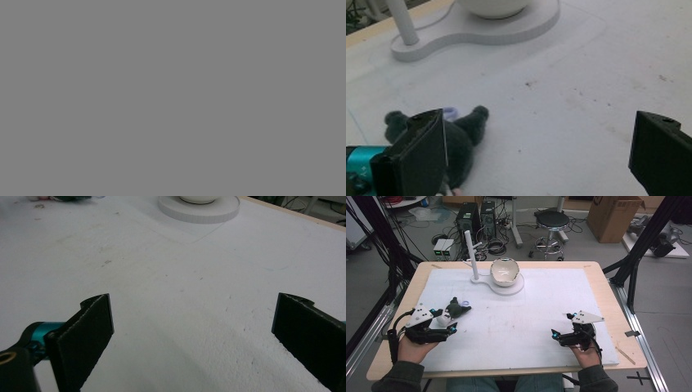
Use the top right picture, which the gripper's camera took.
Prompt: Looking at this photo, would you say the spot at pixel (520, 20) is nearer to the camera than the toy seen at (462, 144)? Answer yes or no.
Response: no

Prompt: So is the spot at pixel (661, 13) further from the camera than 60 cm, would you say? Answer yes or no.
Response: no

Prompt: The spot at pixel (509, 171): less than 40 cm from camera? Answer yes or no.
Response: yes

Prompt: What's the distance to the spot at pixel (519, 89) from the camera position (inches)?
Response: 11.7 in

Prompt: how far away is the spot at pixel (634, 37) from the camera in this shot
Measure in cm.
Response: 35.0 cm

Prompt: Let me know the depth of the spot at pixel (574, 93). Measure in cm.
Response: 28.7 cm

